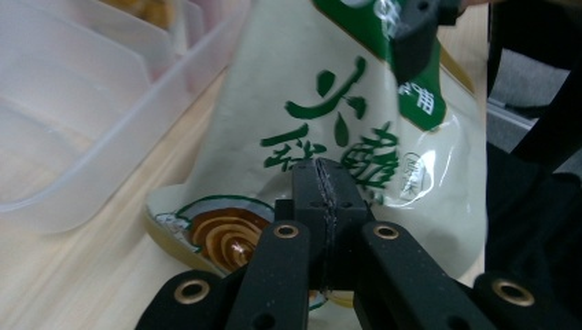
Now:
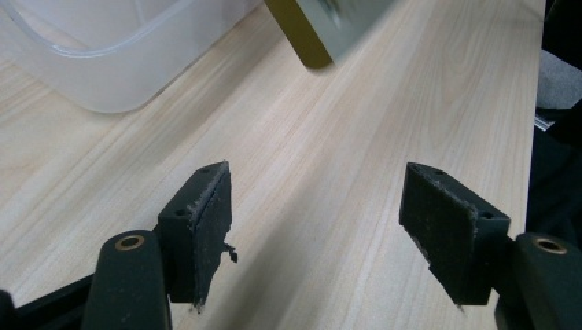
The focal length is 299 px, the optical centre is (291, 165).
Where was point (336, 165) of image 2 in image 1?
hidden
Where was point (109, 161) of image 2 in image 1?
[61, 280]
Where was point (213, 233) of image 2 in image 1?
on the gripper
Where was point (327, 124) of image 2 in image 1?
hidden
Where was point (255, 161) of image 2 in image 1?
hidden
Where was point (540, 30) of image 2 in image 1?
[483, 62]
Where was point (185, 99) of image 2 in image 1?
[137, 200]
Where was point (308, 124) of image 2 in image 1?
hidden
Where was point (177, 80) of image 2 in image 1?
[128, 180]
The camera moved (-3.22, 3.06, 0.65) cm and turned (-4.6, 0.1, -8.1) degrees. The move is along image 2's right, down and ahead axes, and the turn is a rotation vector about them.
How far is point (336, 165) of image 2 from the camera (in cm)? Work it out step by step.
Match in image 1: hidden, so can't triangulate
Estimated depth ≈ 16.9 cm
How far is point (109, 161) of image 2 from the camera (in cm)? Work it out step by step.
Match in image 1: (61, 280)
Lens distortion: small
Without the rotation = (61, 280) rotated by (4.6, -0.1, 8.1) degrees = (53, 221)
Disparity in y = 221 - 161 = 60 px
Pixels from centre = 221 - 165 = 56 px
Depth = (focal length × move down - pixels from centre × move ahead) / disparity = (299 × 3.06 - 56 × 0.65) / 60 = (914.94 - 36.4) / 60 = 878.54 / 60 = 14.6 cm
